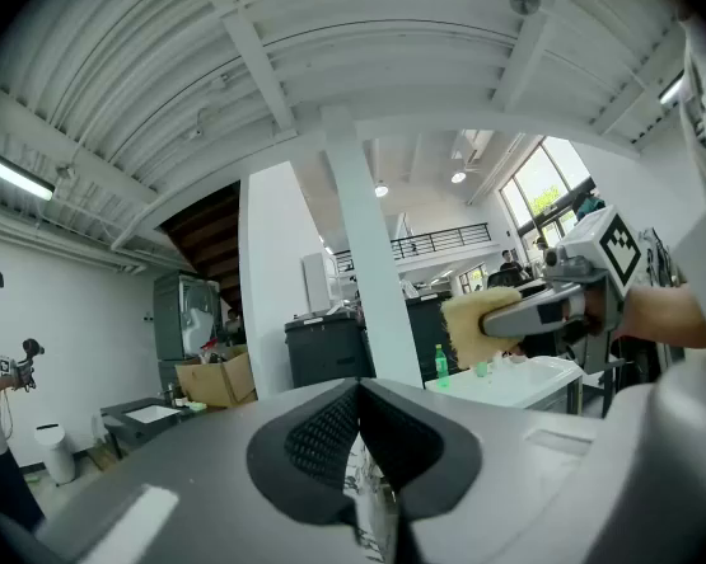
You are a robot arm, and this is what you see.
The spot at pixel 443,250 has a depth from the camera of 647 cm.
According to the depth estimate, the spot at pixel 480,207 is 651 cm from the camera.
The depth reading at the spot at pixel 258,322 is 130 cm.
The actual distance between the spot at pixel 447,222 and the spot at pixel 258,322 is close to 715 cm.
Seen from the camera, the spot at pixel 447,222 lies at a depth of 655 cm.
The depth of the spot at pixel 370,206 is 104 cm.
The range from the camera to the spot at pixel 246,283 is 133 cm.
